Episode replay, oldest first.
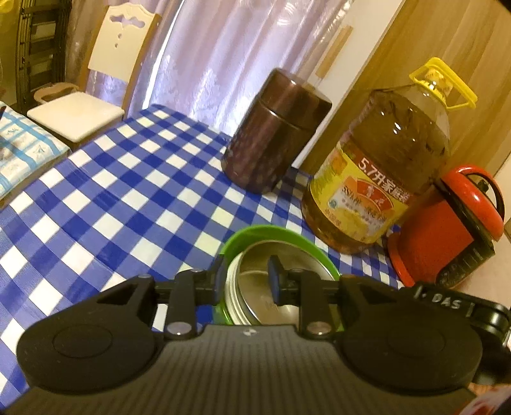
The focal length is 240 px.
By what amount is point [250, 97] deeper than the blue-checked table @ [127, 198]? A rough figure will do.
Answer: 981 mm
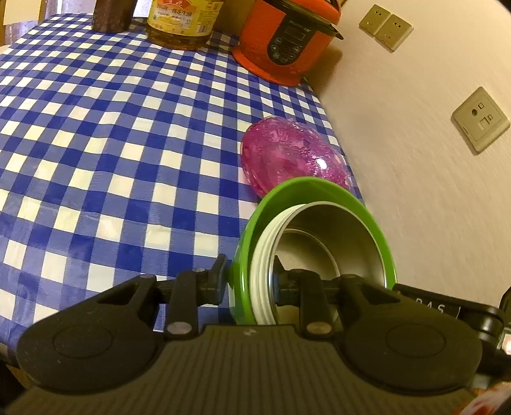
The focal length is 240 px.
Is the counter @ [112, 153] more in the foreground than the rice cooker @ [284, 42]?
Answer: yes
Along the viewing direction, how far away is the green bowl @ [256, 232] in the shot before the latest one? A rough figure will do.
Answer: 227 mm
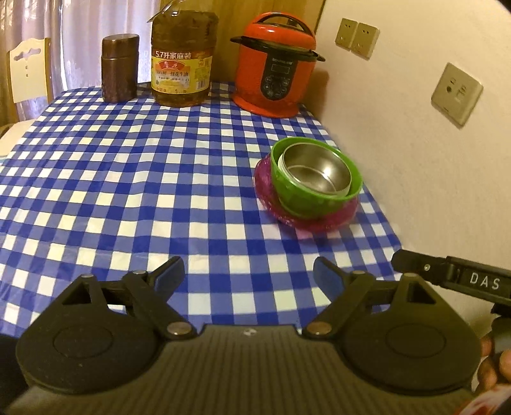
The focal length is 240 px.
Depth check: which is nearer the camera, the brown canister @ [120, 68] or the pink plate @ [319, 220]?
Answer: the pink plate
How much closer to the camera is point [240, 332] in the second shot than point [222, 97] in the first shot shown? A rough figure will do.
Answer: 1204 mm
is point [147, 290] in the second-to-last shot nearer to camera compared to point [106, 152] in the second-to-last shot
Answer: yes
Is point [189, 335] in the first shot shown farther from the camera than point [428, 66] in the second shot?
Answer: no
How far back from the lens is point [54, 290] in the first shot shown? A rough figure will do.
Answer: 154 mm
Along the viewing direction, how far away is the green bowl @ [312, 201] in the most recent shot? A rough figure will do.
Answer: 311 mm
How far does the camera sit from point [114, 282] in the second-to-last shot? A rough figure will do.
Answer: 195 mm
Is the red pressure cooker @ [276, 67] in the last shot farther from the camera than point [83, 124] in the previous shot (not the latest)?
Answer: yes
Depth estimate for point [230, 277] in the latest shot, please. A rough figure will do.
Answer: 297 mm
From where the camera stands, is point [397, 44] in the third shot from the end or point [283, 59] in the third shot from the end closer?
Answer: point [397, 44] in the third shot from the end
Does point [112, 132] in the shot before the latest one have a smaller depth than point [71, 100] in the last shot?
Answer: yes
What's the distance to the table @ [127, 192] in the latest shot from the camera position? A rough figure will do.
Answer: 366 mm
